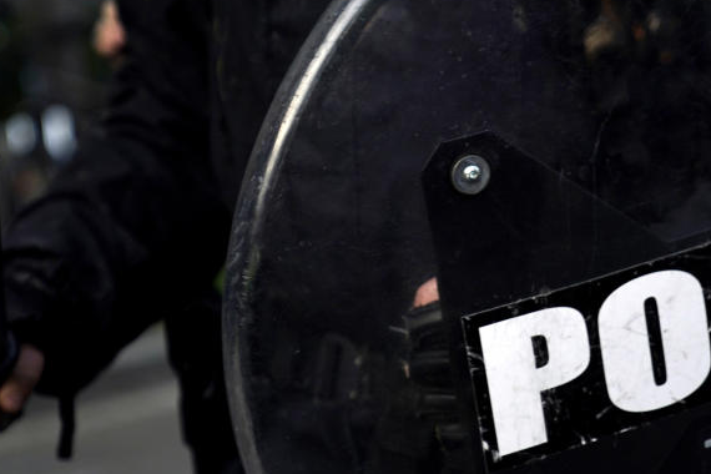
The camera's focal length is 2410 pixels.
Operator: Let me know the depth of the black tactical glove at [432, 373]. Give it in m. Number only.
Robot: 1.65
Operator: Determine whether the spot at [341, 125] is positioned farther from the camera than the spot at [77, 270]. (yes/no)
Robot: No
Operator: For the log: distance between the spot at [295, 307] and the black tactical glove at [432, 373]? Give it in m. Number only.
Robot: 0.10
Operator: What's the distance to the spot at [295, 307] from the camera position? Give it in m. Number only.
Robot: 1.64
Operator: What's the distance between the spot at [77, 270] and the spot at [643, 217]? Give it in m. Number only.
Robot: 0.65
